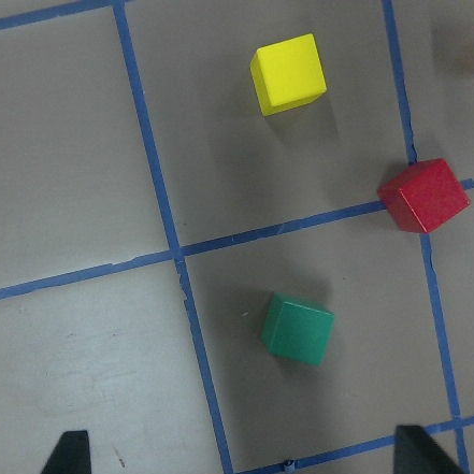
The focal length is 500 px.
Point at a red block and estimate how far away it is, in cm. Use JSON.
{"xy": [425, 196], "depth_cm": 43.5}
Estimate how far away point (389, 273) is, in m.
0.49
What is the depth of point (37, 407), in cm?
49.1
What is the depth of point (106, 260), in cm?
47.8
